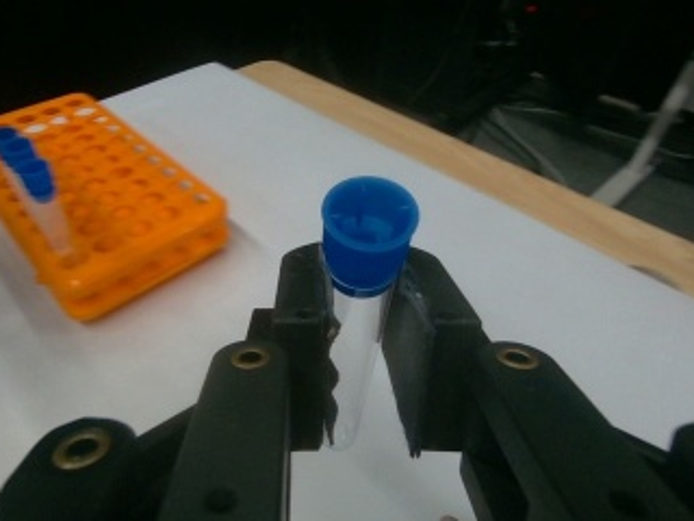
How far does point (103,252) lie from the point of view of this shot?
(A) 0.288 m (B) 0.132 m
A
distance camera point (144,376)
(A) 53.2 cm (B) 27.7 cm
B
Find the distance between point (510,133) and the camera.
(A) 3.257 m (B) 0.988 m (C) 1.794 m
C
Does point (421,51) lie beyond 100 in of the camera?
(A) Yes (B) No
B
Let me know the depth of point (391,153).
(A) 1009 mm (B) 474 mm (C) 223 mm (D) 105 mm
B
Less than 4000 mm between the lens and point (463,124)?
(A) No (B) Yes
B
